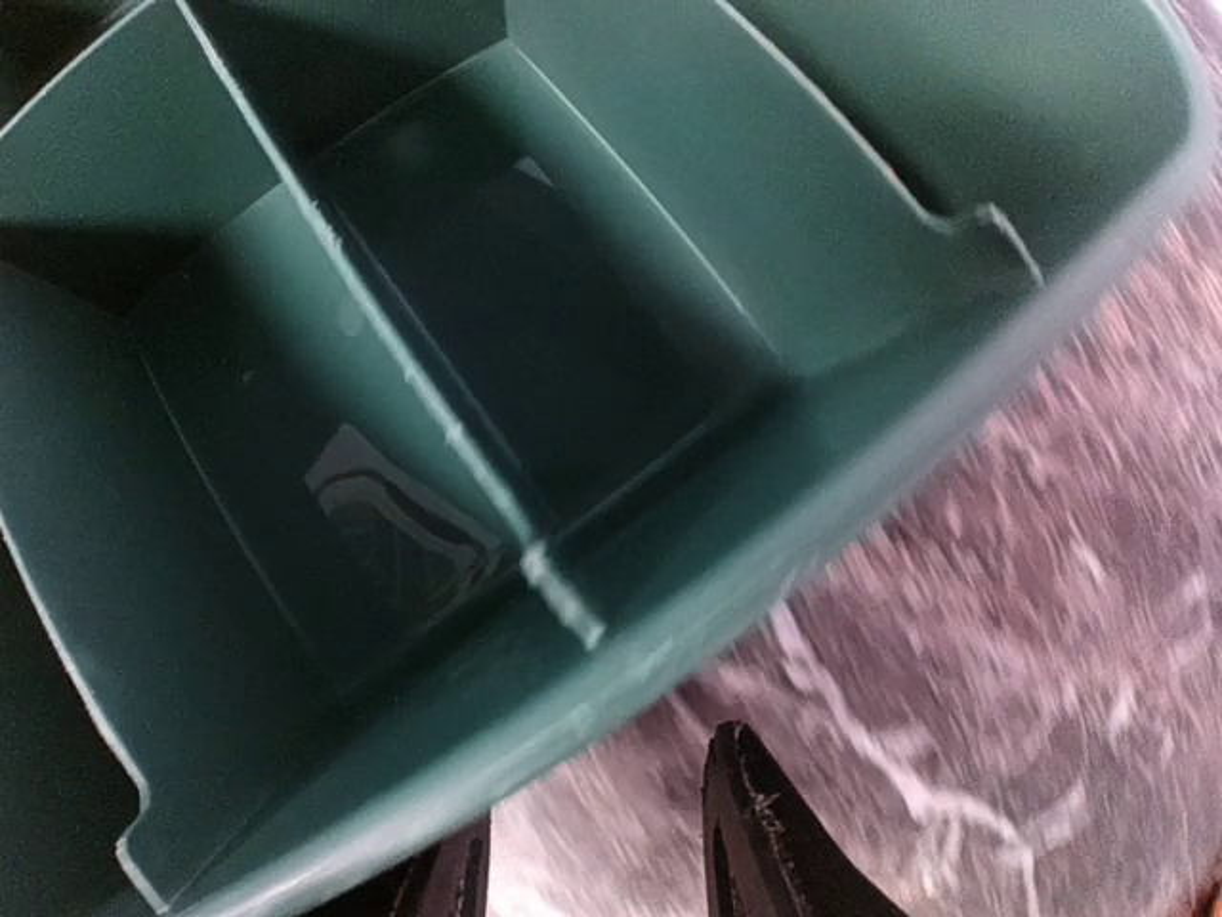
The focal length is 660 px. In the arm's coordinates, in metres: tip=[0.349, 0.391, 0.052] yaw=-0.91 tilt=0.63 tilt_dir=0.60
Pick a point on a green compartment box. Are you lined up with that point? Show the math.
Green compartment box: pixel (464, 348)
Going straight down, the gripper lands at: (589, 736)
Error right in the picture ≈ -0.025 m
Error up in the picture ≈ 0.082 m
Picture right, in the arm's axes = (cos(yaw), sin(yaw)) = (cos(-0.91), sin(-0.91)) = (0.614, -0.790)
Picture up, in the arm's axes = (-sin(yaw), cos(yaw)) = (0.790, 0.614)
Move = error right · picture right + error up · picture up = -0.025 · (0.614, -0.790) + 0.082 · (0.790, 0.614) = (0.049, 0.070) m
New position = tip + move = (0.349, 0.391) + (0.049, 0.070) = (0.398, 0.461) m
Length of the move = √(0.049² + 0.070²) = 0.085 m
Lined up (within 0.02 m)? 0.085 ≥ 0.02, so no
